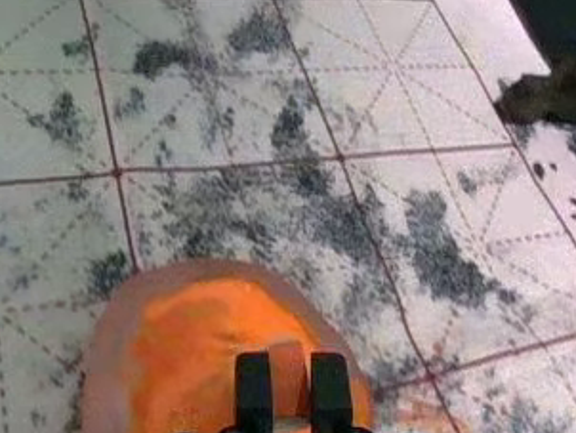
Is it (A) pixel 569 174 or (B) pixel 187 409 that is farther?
(A) pixel 569 174

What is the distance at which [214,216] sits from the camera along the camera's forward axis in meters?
0.292

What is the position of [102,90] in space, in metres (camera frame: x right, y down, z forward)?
(-0.077, -0.052, 0.304)

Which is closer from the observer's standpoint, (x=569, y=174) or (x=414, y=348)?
(x=414, y=348)

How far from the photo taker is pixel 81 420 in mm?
238

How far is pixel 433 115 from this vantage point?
1.187ft

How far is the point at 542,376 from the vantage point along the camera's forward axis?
0.293 meters

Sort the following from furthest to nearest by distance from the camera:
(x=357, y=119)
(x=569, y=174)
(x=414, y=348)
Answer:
(x=569, y=174) > (x=357, y=119) > (x=414, y=348)

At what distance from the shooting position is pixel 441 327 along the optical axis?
0.984ft

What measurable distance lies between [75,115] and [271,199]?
86 millimetres

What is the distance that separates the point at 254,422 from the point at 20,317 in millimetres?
130

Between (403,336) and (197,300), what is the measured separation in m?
0.084

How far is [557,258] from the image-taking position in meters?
0.336

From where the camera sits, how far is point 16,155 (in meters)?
0.278

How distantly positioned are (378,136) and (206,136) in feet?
0.266

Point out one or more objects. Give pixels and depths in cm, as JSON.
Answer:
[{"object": "block", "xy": [288, 390], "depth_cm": 15.9}]

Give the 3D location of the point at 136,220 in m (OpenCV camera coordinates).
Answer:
(-0.056, 0.001, 0.279)

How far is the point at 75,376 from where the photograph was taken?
0.803 feet
